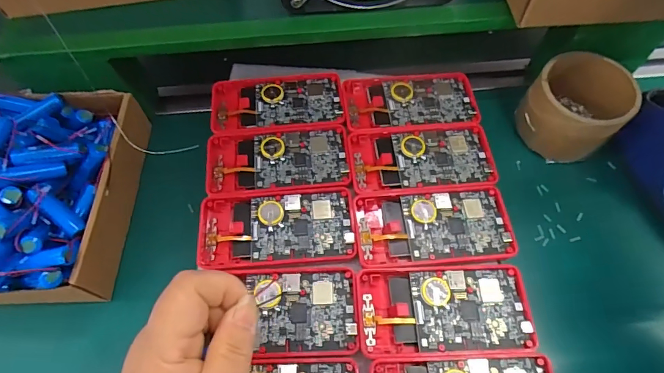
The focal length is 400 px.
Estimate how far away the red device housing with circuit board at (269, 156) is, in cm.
35.1
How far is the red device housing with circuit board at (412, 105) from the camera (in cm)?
37.7
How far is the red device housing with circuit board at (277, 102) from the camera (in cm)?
37.9
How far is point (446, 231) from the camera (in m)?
0.314
